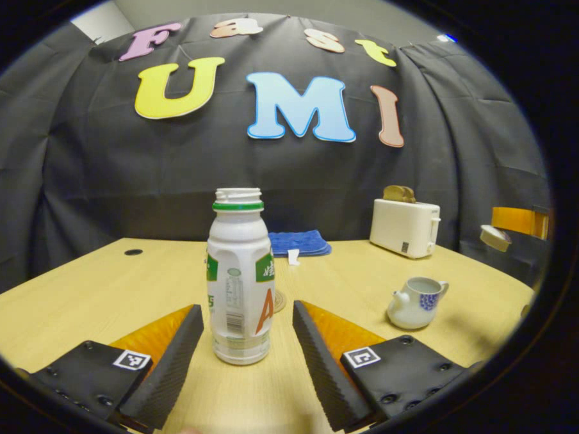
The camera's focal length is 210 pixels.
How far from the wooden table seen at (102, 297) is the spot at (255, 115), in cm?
70.7 cm

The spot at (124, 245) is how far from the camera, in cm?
50.5 cm

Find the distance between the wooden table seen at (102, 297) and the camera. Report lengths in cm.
21.8 cm

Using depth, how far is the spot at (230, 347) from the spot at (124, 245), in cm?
59.5 cm

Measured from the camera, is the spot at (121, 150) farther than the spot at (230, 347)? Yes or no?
yes

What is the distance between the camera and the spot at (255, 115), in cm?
60.0 cm

